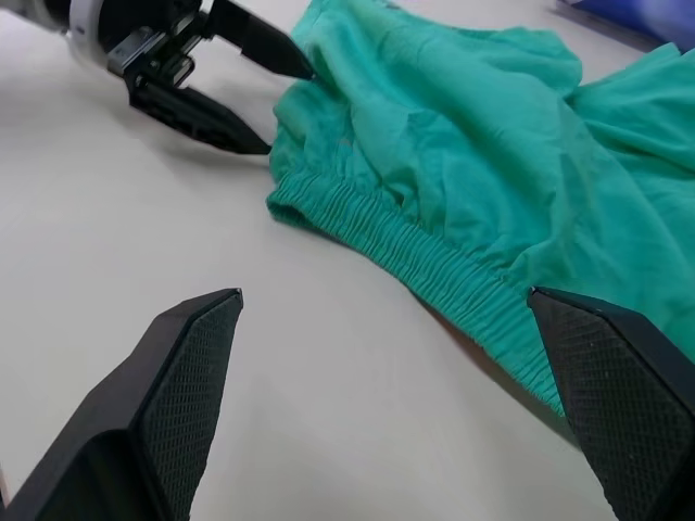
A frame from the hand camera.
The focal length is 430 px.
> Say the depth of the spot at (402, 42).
25.2 centimeters from the camera.
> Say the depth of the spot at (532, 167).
18.8 centimeters from the camera.
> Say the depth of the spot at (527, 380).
15.7 centimeters from the camera.
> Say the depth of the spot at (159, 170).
21.6 centimeters from the camera.
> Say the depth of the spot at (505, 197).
19.0 centimeters from the camera.
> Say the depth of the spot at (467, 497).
13.6 centimeters from the camera.
